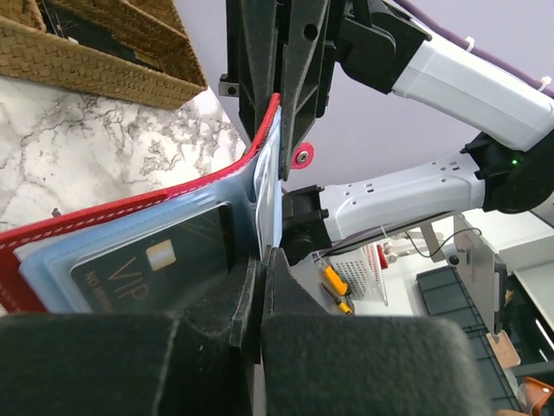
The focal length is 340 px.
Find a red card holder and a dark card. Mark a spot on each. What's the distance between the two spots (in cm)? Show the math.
Red card holder: at (16, 283), depth ≈ 10.0 cm
Dark card: at (162, 270), depth ≈ 11.7 cm
Offset across the image ≈ 3.8 cm
Depth offset = 11.7 - 10.0 = 1.7 cm
Total distance = √(offset across the image² + depth offset²) = √(3.8² + 1.7²) = 4.2 cm
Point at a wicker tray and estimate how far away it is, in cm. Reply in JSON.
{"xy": [33, 55], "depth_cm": 25.5}
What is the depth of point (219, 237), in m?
0.124
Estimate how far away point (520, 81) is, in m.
0.328
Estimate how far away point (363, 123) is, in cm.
69.4
